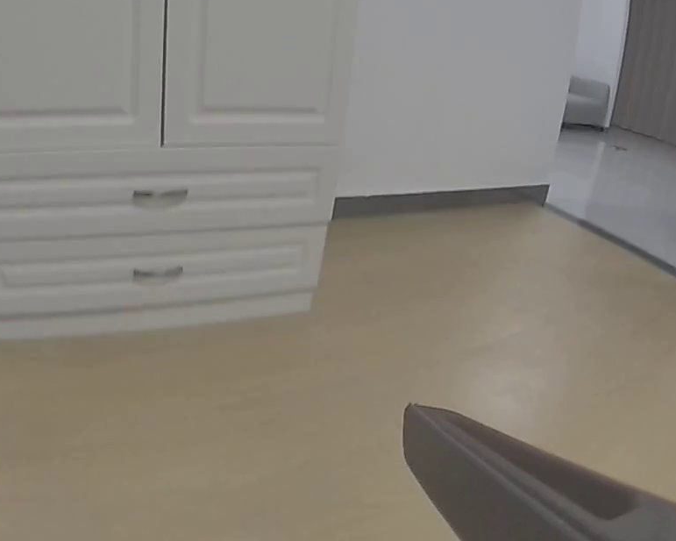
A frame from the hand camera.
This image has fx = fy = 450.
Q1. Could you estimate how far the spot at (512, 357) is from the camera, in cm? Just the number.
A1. 120.3

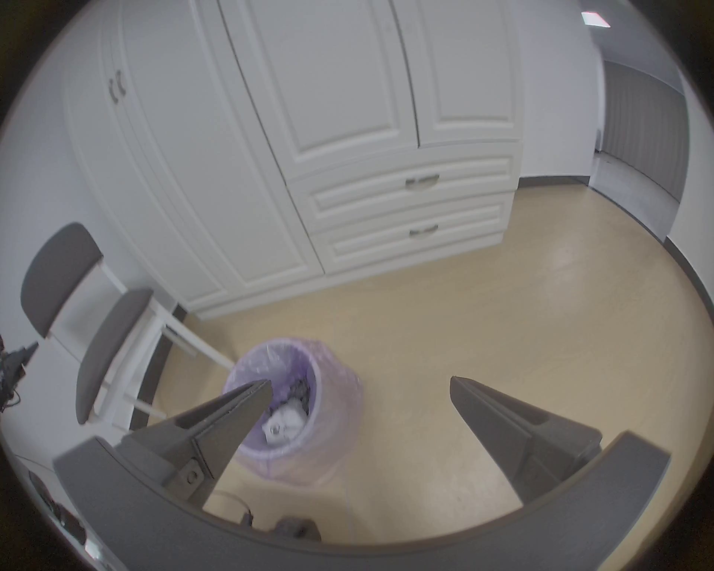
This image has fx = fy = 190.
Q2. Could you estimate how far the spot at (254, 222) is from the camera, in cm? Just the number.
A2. 57.2

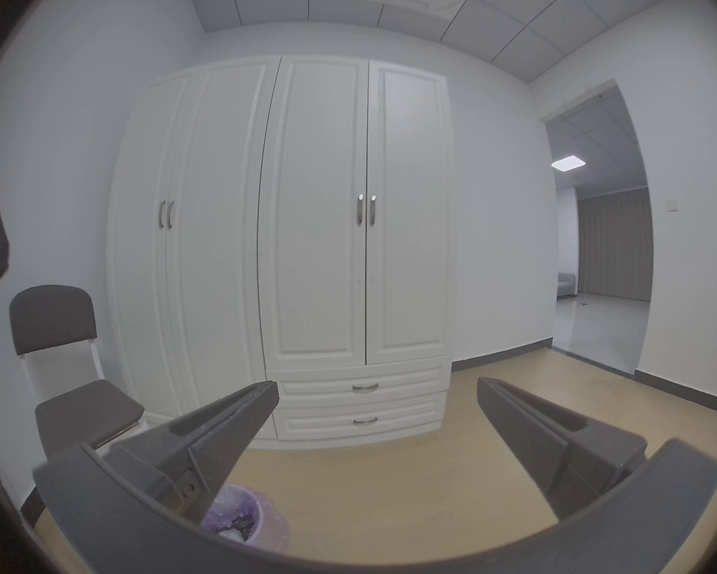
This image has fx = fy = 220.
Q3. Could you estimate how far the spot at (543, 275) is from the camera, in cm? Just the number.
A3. 161.9

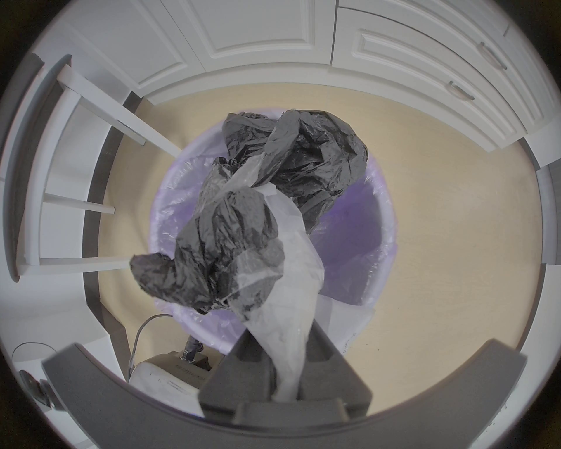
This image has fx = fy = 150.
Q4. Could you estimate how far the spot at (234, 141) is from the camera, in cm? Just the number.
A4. 9.7

